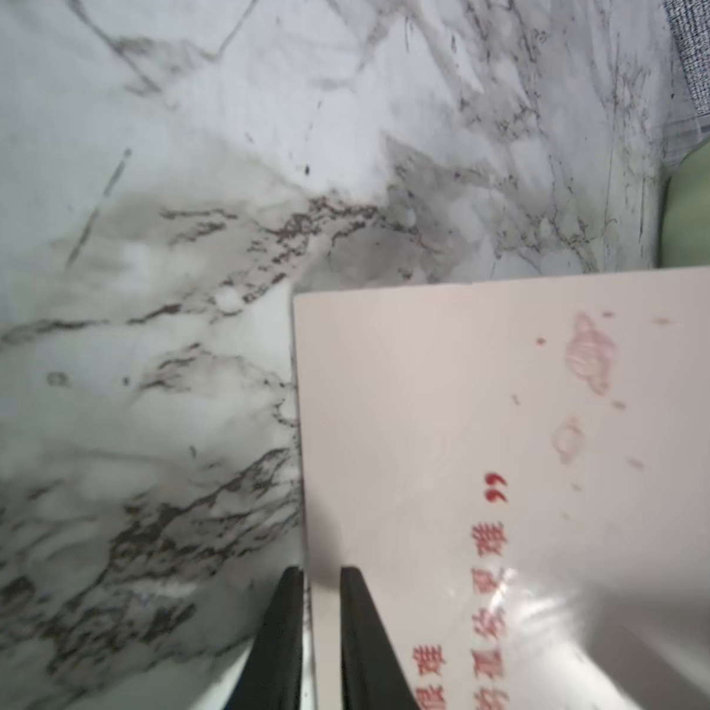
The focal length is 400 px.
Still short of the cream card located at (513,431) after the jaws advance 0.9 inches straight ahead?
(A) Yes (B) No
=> (B)
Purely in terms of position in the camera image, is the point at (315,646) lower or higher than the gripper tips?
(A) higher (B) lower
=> (B)
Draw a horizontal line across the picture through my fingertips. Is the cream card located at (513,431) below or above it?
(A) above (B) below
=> (A)
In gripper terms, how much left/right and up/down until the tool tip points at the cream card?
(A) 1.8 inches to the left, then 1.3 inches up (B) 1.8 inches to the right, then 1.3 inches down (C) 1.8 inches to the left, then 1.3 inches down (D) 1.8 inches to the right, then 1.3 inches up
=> (D)
